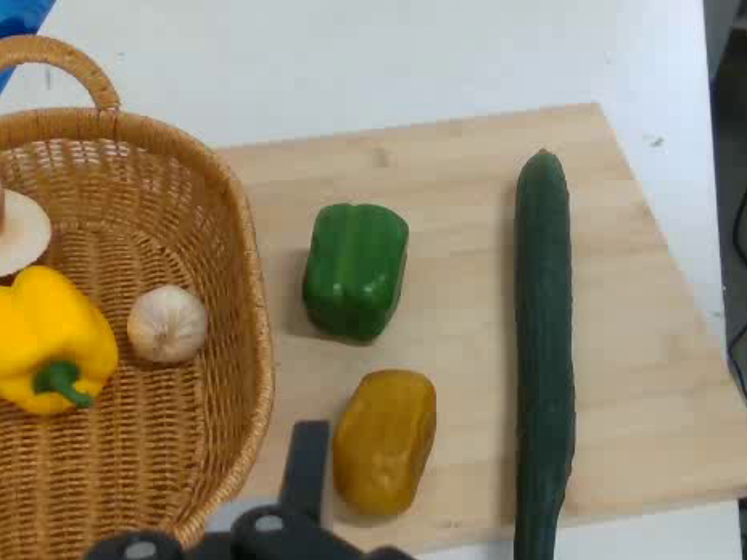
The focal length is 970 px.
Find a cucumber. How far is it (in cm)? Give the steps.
Location: (544, 367)
Edge pixels: (517, 373), (573, 373)
Span in the image = 573 − 517 = 56 px
True span ≈ 3.5 cm
Depth = focal length × true span / span in the image = 970 × 3.5 / 56 = 60.6 cm
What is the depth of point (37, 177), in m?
0.692
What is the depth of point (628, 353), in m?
0.652
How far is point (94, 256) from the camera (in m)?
0.683
